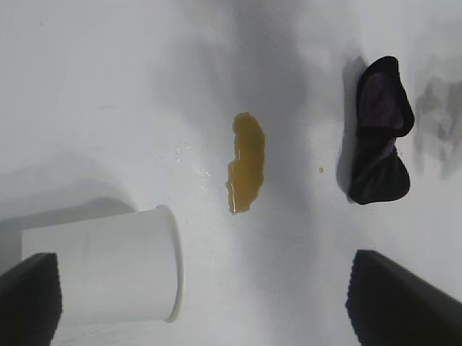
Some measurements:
Tip to tip, the amber stain measures about 0.073 meters.
From the lens, the black rag is about 0.336 meters away.
